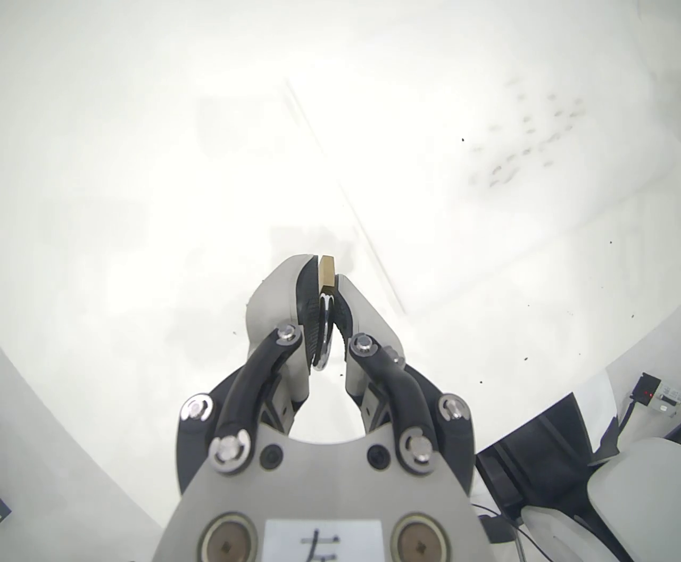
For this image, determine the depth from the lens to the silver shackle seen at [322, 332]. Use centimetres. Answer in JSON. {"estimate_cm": 11.1}
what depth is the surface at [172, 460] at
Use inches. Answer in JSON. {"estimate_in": 8.6}
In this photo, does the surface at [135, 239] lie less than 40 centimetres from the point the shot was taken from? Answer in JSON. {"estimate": true}
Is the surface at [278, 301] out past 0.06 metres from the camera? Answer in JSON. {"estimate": true}
